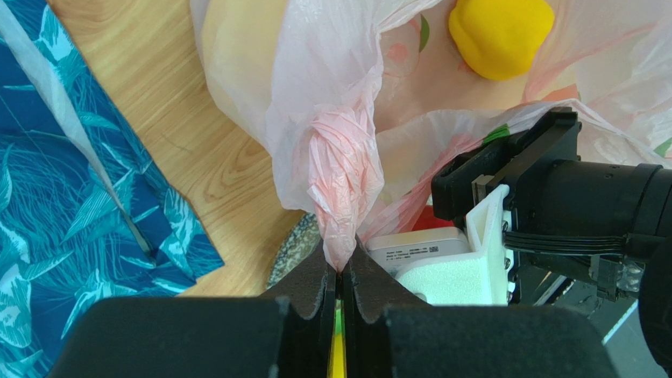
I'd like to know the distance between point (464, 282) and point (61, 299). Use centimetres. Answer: 30.2
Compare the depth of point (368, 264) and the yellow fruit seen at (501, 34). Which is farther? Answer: yellow fruit seen at (501, 34)
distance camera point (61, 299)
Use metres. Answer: 0.271
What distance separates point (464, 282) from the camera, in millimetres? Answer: 124
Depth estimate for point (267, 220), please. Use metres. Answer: 0.337
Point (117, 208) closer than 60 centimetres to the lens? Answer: Yes.
